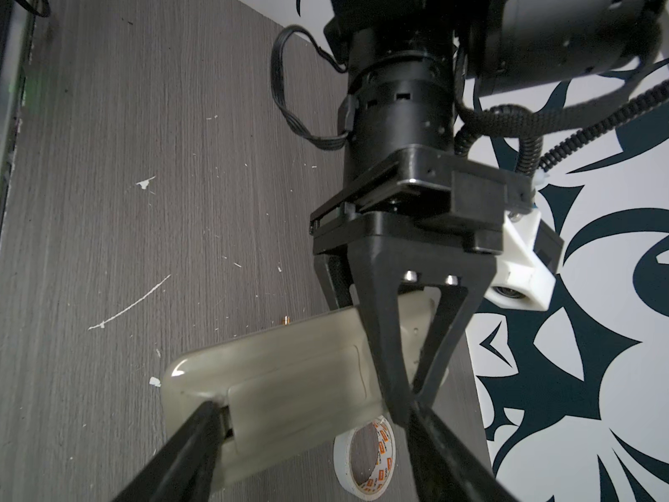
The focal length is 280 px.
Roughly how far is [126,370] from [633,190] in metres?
0.741

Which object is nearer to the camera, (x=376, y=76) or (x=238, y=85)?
(x=376, y=76)

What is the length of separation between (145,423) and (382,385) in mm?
248

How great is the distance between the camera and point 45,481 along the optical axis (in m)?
0.198

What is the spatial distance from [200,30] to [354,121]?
0.384 metres

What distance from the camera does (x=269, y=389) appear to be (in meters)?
0.106

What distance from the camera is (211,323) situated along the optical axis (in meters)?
0.302

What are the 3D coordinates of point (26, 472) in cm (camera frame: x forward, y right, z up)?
(19.2, -23.2, -15.6)

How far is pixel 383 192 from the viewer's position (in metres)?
0.116

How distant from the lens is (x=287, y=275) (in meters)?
0.378

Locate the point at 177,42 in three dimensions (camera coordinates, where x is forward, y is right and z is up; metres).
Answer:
(0.357, -0.206, 0.256)

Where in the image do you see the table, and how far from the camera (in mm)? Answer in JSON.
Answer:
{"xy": [127, 218], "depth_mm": 274}

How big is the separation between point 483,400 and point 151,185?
71.7 cm

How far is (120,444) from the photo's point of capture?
0.230 metres

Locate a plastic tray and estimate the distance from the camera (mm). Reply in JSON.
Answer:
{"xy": [262, 347], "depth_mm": 109}

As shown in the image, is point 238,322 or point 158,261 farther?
point 238,322

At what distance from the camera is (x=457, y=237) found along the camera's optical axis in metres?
0.126

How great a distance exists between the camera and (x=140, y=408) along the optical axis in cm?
24.5

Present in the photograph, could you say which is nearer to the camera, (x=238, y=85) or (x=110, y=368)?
(x=110, y=368)
